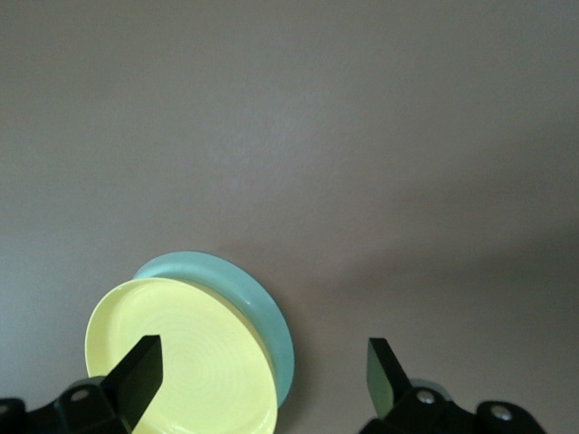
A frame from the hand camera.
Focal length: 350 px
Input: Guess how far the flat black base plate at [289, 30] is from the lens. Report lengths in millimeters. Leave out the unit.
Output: not in view
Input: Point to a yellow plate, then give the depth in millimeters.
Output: [194, 361], 303 mm
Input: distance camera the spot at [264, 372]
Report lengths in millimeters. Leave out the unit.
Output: 278
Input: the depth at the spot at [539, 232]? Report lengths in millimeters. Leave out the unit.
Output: 224
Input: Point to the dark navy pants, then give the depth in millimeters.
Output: not in the image
